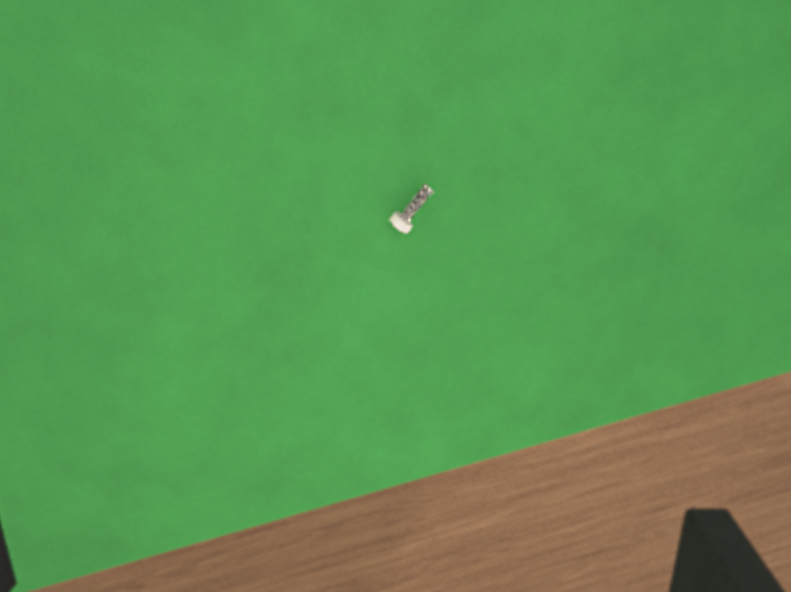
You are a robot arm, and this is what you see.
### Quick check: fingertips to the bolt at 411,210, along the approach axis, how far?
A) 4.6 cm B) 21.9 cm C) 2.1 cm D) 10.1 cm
B

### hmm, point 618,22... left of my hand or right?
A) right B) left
A

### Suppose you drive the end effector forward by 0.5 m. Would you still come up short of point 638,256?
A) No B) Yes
A

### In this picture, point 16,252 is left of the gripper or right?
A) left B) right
A

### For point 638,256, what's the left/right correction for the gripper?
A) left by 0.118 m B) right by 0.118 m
B

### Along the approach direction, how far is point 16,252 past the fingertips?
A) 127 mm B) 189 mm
B

